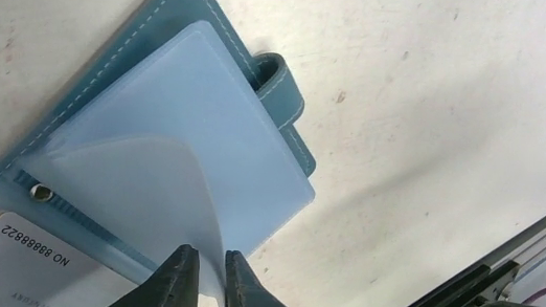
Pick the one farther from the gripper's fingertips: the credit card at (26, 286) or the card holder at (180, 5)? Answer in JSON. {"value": "card holder"}
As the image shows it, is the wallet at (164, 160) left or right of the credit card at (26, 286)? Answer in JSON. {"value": "right"}
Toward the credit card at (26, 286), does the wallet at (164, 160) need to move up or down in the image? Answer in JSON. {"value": "down"}
